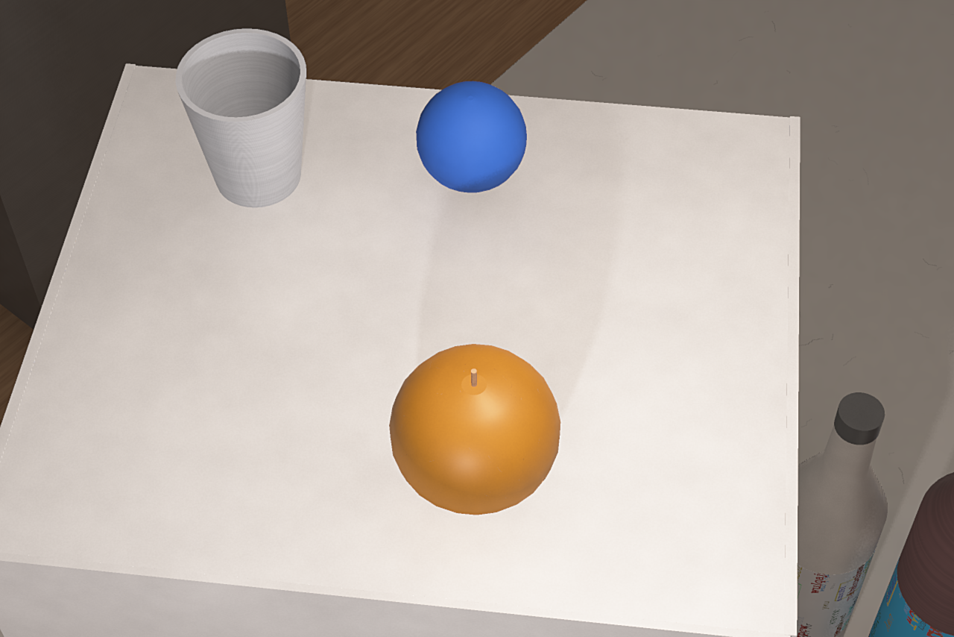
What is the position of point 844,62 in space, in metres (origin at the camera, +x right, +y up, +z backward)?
(0.373, 0.260, -1.704)

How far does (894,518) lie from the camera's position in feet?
4.55

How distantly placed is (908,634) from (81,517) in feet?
2.14

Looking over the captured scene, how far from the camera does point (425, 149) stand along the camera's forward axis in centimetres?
85.9

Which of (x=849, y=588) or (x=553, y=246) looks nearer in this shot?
(x=553, y=246)

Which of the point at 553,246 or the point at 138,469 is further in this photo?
the point at 553,246

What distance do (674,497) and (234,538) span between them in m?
0.20

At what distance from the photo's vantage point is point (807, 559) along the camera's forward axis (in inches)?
46.42

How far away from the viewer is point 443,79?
2838mm

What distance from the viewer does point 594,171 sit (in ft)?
2.94

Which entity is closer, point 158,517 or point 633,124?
point 158,517

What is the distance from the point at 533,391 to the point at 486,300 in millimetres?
120

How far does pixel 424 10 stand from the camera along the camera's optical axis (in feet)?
9.65

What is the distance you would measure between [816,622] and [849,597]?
3.4cm

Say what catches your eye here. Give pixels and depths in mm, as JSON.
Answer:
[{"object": "ball", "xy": [471, 136], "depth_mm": 844}]

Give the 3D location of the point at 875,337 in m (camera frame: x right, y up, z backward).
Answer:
(0.356, -0.017, -1.496)

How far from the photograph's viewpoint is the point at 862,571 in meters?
1.20

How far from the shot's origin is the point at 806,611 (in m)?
1.23
